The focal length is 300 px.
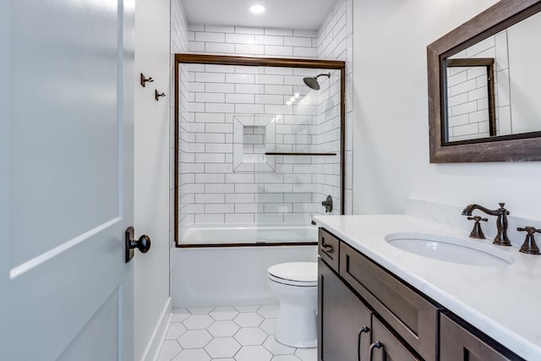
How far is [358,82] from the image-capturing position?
2.35 metres

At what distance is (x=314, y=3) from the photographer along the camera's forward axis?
2818mm

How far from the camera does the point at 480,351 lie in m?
0.55

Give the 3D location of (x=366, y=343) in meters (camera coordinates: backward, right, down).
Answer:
(-1.01, 0.32, 0.55)

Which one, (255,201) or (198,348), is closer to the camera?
(198,348)

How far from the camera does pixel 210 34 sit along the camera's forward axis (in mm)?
3295

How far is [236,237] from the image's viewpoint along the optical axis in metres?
3.11

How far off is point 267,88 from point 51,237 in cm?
257

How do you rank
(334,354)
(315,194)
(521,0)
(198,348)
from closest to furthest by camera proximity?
(521,0), (334,354), (198,348), (315,194)

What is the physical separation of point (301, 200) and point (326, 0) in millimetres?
1866

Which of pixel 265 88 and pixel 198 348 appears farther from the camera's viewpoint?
pixel 265 88

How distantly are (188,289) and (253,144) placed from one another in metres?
1.51

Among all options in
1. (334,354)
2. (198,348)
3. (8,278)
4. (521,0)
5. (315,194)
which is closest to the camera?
(8,278)

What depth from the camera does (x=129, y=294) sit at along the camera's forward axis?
932 millimetres

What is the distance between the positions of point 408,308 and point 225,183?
270cm

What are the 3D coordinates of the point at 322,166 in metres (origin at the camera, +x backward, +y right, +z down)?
(-2.79, 0.48, -0.13)

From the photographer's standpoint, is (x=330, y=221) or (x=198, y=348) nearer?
(x=330, y=221)

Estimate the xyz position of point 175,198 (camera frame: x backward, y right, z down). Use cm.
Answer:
(-251, -80, 15)

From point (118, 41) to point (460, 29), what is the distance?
134 centimetres

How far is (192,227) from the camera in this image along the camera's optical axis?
10.4 feet

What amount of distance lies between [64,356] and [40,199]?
0.31 metres

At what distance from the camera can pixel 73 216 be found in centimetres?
59

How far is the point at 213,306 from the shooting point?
2500mm
